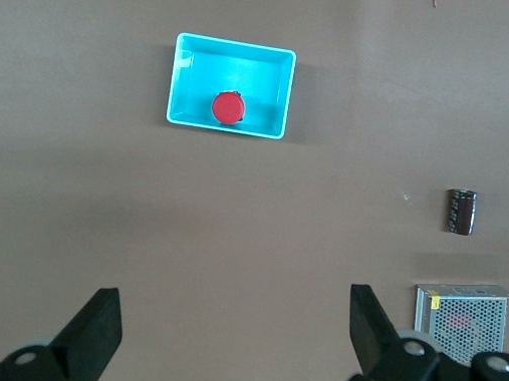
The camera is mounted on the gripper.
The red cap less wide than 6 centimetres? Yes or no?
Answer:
yes
